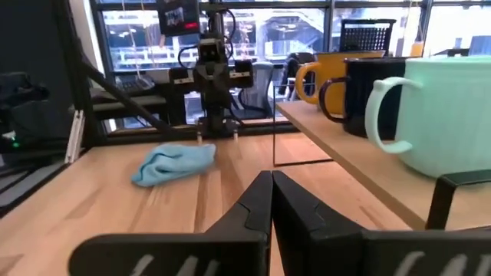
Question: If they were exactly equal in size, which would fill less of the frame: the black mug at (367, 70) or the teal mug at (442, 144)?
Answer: The black mug.

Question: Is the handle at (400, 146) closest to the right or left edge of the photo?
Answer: Right.

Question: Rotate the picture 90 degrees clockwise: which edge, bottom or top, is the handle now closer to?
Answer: Bottom.

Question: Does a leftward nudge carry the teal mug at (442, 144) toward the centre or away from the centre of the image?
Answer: Toward the centre.

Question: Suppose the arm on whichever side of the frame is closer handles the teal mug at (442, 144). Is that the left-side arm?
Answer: No.

